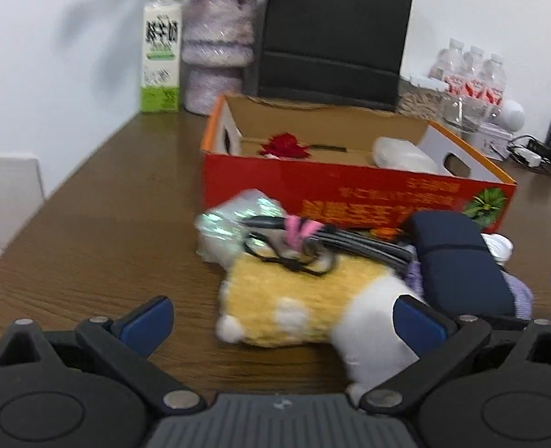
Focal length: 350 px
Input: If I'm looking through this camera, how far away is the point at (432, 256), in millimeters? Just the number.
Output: 250
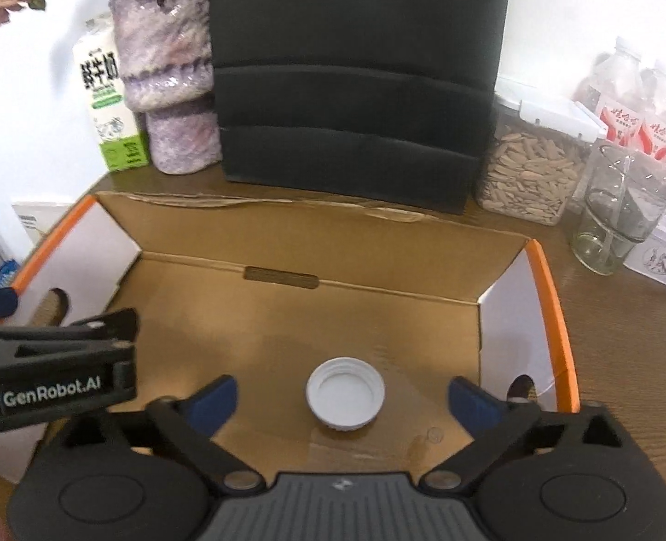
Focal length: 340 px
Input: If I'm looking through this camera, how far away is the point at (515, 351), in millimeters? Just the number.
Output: 171
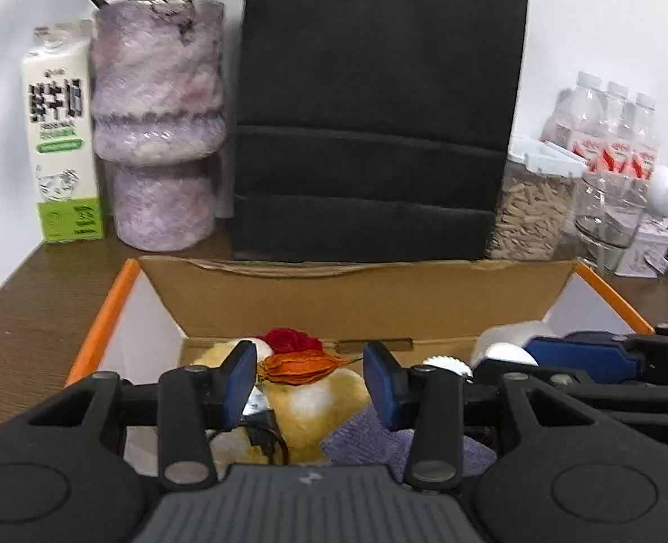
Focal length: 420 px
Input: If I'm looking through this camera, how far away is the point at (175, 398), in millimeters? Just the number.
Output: 84
